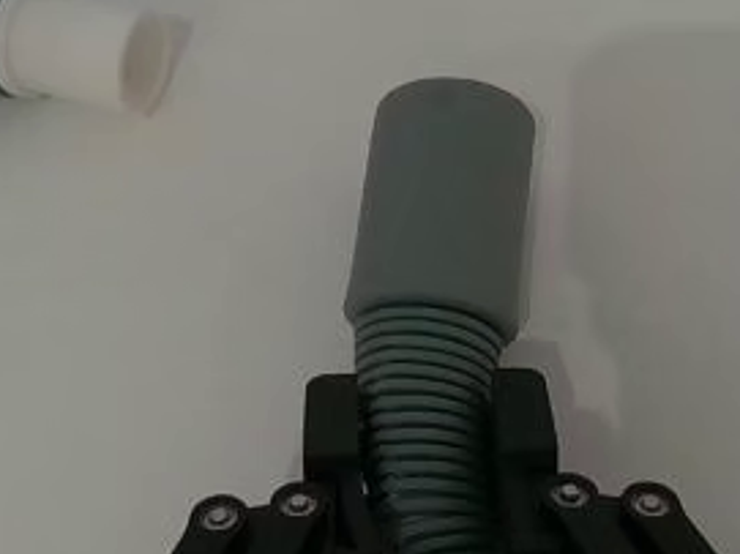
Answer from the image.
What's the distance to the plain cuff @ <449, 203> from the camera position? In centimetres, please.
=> Its depth is about 17.1 centimetres.
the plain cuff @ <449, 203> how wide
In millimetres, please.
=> 27 millimetres, roughly.
